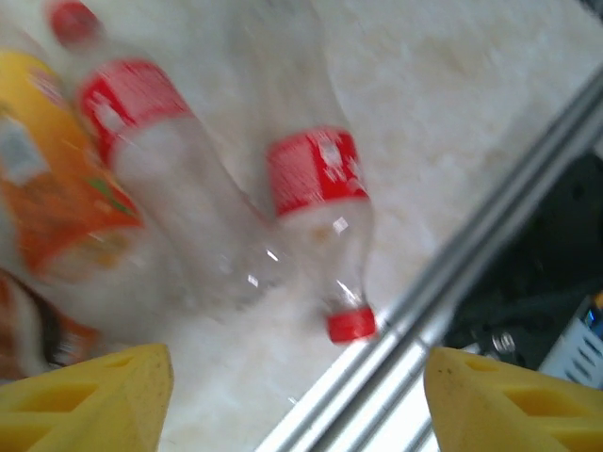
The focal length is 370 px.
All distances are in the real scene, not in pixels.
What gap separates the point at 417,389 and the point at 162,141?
0.233 m

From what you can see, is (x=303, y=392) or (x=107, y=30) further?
(x=107, y=30)

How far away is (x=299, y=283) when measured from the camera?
0.258 metres

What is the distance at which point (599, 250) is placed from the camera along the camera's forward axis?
23.5cm

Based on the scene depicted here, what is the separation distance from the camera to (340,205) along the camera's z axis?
0.216 m

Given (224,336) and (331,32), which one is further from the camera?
(331,32)

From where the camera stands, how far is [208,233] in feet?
0.711

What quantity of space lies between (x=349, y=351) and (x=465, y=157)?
7.18 inches

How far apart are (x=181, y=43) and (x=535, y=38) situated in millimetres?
321

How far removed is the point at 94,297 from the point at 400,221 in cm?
21.9

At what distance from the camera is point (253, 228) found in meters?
0.226

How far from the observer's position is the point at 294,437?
235mm

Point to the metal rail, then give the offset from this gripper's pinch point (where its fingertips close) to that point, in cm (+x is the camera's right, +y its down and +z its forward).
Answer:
[472, 263], offset (13.6, -0.8, 19.0)

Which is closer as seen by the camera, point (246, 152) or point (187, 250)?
point (187, 250)

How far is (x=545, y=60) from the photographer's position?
1.111ft

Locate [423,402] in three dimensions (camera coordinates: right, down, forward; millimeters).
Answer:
(88, 120, 254)

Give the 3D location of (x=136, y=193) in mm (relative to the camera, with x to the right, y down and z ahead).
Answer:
(-95, -21, 220)

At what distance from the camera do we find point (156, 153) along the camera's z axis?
0.217 meters
